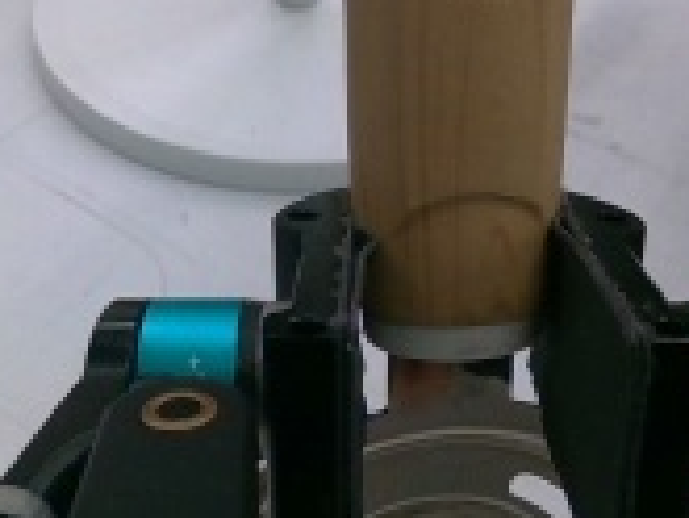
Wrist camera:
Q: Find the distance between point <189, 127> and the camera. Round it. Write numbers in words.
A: Thirty-one centimetres
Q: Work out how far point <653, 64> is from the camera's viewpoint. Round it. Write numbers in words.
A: Thirty-seven centimetres
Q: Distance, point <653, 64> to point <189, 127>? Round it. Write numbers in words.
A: Nineteen centimetres
